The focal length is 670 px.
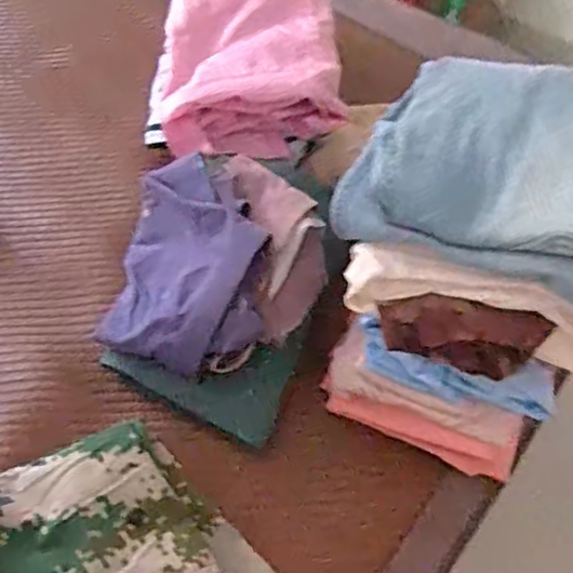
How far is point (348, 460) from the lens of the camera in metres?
0.628

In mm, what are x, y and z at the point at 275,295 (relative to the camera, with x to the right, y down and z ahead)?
(-11, 11, 621)

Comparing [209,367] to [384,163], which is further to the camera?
[209,367]

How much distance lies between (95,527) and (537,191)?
426mm

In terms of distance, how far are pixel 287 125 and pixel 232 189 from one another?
0.146m

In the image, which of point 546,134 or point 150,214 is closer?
point 546,134

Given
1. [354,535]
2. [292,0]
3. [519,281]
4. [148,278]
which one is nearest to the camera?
[519,281]

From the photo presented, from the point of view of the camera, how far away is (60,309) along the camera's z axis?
713mm

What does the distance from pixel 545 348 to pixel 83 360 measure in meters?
0.437

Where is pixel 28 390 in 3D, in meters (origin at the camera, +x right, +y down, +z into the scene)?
(-0.266, 0.108, 0.662)

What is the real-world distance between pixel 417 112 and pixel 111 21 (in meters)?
0.854

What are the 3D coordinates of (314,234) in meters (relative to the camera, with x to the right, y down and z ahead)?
(0.025, -0.046, 0.653)

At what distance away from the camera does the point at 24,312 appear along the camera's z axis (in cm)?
71.0

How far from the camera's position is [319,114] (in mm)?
772

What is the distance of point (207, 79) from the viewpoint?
2.512 feet

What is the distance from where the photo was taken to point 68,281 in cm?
73.0

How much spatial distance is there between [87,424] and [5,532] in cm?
14.6

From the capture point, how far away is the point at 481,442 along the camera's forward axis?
1.973 ft

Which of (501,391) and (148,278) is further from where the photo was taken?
(148,278)

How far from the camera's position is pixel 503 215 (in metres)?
0.503

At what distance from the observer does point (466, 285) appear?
52.7cm

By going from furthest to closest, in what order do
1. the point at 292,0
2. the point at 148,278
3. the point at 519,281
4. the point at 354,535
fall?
the point at 292,0, the point at 148,278, the point at 354,535, the point at 519,281

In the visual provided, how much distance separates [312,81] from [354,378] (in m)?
0.326
